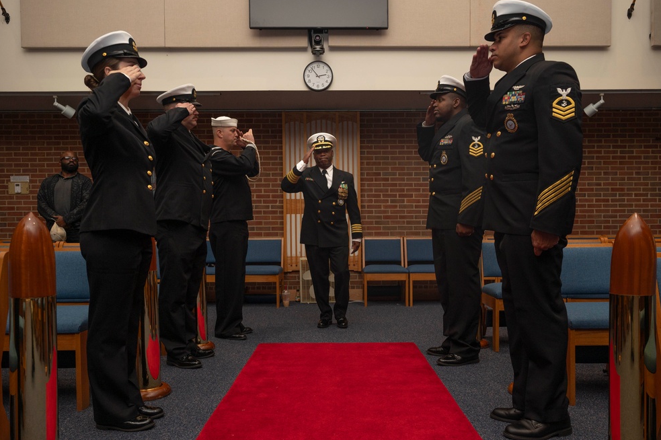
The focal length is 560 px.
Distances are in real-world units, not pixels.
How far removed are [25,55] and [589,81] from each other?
6175 millimetres

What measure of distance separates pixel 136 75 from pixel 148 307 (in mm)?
1244

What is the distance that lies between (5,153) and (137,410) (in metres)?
5.93

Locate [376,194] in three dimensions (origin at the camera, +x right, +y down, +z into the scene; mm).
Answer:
(605, -343, 7392)

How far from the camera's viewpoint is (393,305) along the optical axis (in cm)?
675

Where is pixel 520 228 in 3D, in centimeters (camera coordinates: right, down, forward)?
(80, 4, 235)

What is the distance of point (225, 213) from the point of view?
4518 millimetres

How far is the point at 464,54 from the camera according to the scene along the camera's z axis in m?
6.18

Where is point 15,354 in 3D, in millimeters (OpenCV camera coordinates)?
(-973, 416, 1720)

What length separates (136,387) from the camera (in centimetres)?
263

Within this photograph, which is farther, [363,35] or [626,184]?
[626,184]

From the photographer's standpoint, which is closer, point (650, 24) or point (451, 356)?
point (451, 356)

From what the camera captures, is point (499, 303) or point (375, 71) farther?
point (375, 71)

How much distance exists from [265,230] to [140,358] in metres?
4.50

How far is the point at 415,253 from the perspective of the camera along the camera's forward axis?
704 centimetres

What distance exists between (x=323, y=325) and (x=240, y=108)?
133 inches

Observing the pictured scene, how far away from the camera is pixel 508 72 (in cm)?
254

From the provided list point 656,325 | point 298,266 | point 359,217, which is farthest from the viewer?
point 298,266

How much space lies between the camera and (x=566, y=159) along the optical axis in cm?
221

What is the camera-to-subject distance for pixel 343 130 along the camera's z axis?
7325 millimetres

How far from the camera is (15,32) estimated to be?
6079mm

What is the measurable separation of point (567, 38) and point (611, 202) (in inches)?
95.0

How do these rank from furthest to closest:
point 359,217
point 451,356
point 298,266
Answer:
1. point 298,266
2. point 359,217
3. point 451,356
